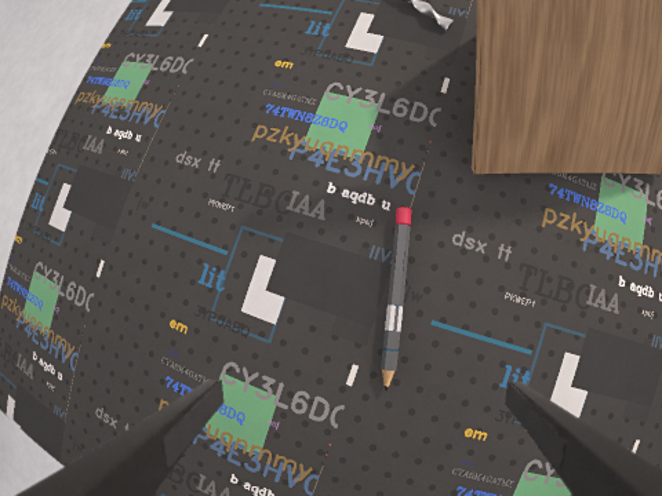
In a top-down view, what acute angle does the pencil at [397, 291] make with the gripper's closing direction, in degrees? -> 84
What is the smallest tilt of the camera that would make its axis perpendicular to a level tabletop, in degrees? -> 14
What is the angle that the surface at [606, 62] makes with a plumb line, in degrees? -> 39
